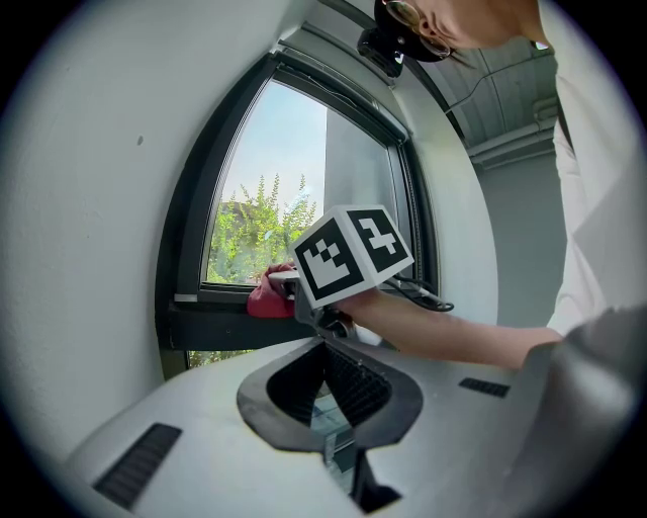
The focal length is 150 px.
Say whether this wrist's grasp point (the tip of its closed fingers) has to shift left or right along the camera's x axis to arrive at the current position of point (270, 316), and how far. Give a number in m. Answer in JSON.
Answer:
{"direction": "left", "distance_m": 0.074}

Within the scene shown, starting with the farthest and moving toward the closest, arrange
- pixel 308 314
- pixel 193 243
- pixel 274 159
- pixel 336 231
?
pixel 274 159 > pixel 193 243 > pixel 308 314 > pixel 336 231

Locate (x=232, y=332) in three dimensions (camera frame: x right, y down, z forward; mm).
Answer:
(-131, 107, 197)

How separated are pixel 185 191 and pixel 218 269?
156mm

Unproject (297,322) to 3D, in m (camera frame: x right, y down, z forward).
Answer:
(-0.039, 0.107, 0.253)

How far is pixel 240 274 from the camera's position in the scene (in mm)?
297

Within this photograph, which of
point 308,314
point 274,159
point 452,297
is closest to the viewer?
point 308,314

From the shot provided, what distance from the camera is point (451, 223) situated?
1.590ft

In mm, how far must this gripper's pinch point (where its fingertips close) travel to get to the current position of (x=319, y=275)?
43

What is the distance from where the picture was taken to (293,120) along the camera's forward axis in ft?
1.317

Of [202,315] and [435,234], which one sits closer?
[202,315]

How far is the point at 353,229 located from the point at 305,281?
6.1 cm

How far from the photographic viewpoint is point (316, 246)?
0.119 m

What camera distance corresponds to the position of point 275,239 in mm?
355

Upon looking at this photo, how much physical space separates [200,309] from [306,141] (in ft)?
1.766

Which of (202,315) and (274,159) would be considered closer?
(202,315)

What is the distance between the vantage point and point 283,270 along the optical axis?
0.238 meters

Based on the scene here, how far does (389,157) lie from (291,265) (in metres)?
0.811

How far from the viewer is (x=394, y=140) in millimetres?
598

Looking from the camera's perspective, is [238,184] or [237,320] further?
[238,184]

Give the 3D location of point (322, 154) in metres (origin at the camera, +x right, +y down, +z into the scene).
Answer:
(0.010, -0.367, 0.465)

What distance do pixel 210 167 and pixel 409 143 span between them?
2.909 feet

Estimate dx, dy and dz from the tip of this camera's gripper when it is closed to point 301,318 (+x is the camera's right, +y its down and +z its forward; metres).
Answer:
(-0.027, 0.005, 0.039)

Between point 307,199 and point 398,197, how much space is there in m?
0.452

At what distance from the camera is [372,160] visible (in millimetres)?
631

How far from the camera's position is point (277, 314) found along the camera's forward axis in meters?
0.193

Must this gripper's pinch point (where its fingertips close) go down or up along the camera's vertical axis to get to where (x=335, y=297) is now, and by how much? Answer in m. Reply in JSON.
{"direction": "up", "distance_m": 0.025}
